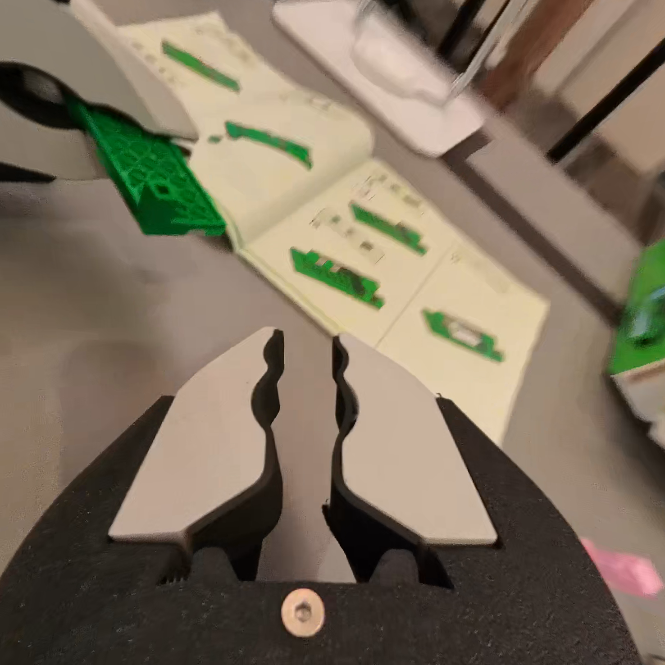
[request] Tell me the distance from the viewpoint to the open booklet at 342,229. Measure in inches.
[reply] 10.6
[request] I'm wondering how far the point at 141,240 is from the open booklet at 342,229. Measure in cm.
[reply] 13.4
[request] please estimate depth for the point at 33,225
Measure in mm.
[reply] 177
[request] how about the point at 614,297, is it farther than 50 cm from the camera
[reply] no
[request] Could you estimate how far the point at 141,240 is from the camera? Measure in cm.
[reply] 19.8
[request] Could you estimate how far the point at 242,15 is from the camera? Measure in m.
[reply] 0.362
